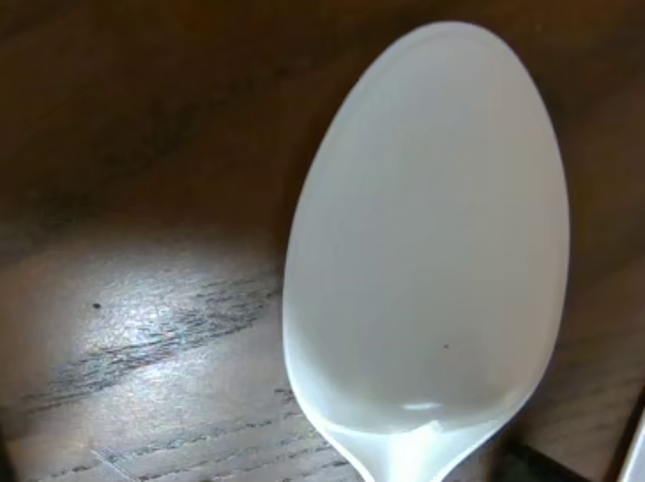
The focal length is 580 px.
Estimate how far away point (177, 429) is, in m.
0.091
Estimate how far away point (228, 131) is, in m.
0.068
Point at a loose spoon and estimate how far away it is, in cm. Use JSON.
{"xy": [432, 269], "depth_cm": 7.7}
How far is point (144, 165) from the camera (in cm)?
7.0
